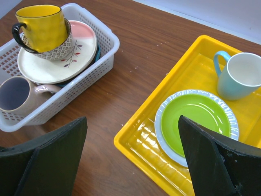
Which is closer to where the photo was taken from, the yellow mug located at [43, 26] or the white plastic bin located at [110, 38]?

The yellow mug.

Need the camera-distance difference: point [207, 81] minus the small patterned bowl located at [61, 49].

8 cm.

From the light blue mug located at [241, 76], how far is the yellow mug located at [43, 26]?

44 cm.

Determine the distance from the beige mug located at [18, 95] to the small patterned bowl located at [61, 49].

15 cm.

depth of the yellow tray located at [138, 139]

40 cm.

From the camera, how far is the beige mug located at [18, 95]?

37 cm.

